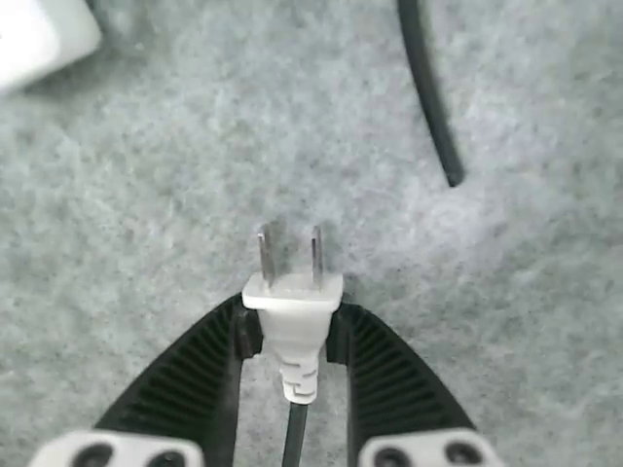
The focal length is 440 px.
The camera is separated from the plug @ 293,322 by 119 millimetres.
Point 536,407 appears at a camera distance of 142 millimetres.
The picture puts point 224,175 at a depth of 114 millimetres.
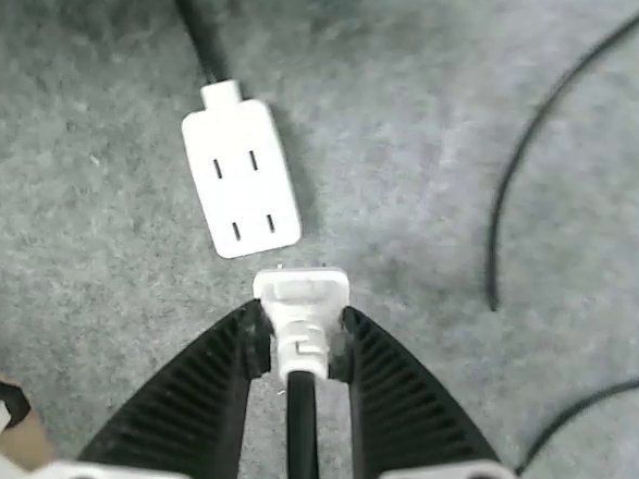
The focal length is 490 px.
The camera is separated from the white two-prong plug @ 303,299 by 131 millimetres.
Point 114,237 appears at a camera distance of 190 millimetres.
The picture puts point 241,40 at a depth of 168 millimetres.
